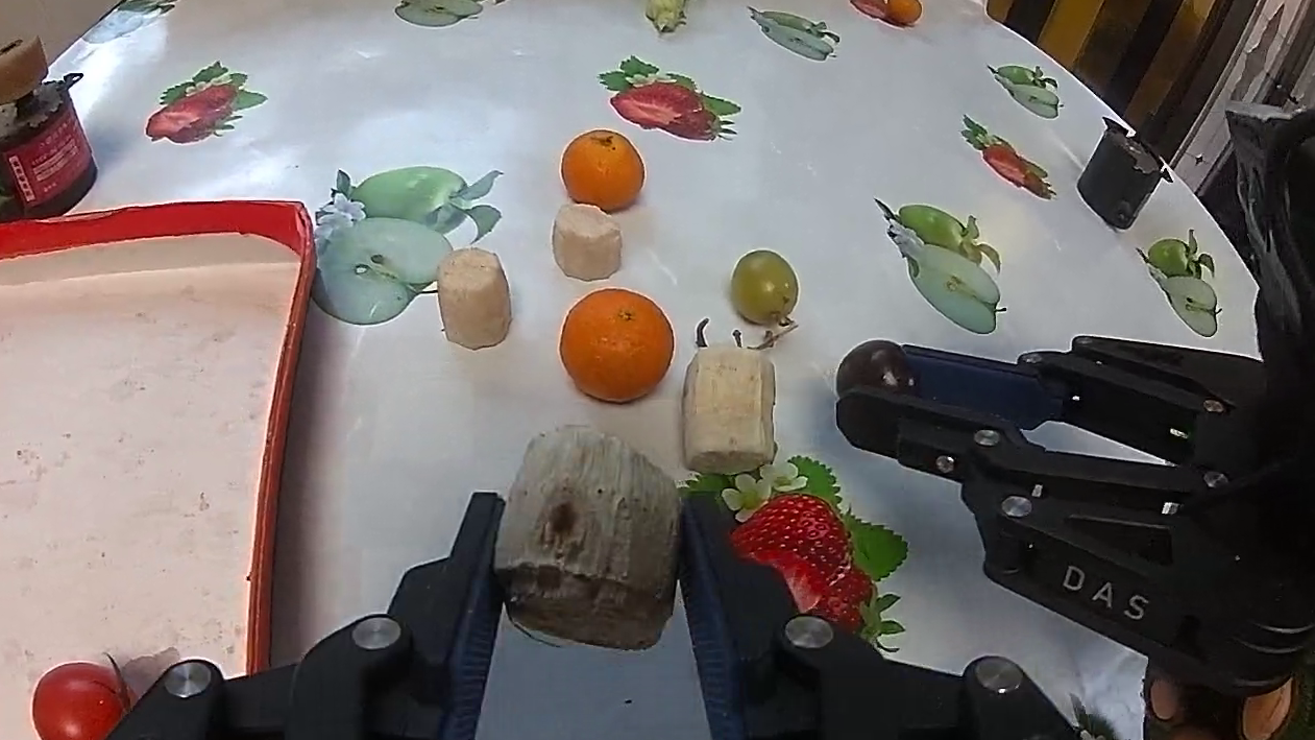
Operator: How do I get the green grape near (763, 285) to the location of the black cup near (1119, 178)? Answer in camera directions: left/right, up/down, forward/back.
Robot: Right: 0.325 metres; up: 0.100 metres; forward: 0.111 metres.
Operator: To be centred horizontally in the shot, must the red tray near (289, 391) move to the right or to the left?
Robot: Right.
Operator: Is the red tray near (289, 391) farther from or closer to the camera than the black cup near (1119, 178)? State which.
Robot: Closer.
